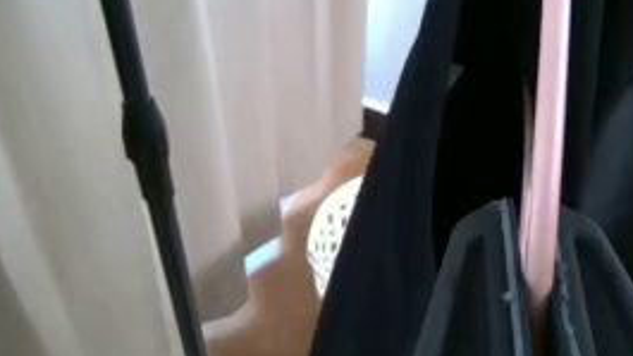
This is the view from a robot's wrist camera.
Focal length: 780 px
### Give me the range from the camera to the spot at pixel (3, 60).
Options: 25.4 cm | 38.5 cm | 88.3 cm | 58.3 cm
88.3 cm

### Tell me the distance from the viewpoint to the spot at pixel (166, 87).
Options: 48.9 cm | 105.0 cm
105.0 cm

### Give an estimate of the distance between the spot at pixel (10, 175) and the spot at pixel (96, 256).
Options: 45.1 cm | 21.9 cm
21.9 cm

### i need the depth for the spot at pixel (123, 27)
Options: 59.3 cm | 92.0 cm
59.3 cm

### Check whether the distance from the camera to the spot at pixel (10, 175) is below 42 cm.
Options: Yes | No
No

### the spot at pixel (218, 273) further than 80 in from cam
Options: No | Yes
No

